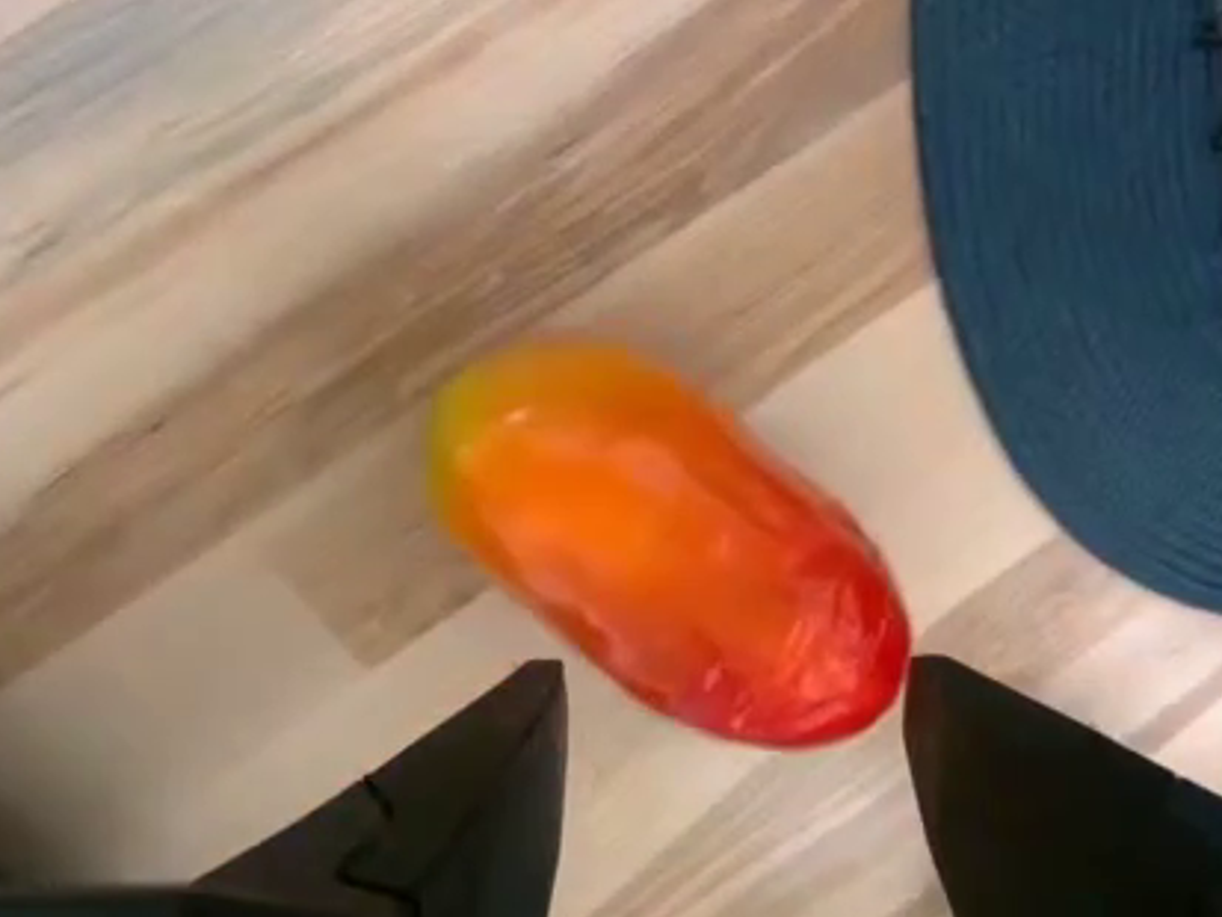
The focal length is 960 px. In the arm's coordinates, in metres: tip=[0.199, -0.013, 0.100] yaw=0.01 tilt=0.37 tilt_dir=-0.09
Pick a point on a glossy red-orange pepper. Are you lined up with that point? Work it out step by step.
Glossy red-orange pepper: at (670, 542)
Going straight down, the gripper lands at: (581, 523)
Error right in the image ≈ 0.015 m
Error up in the image ≈ -0.005 m
Image right, in the arm's axes = (cos(yaw), sin(yaw)) = (cos(0.01), sin(0.01)) = (1.000, 0.010)
Image up, in the arm's axes = (-sin(yaw), cos(yaw)) = (-0.010, 1.000)
Move = error right × image right + error up × image up = 0.015 × (1.000, 0.010) + (-0.005) × (-0.010, 1.000) = (0.015, -0.005) m
Goal = tip + move = (0.199, -0.013) + (0.015, -0.005) = (0.214, -0.018) m
Length of the move = √(0.015² + (-0.005)²) = 0.016 m
Lined up (within 0.02 m)? 0.016 < 0.02, so yes
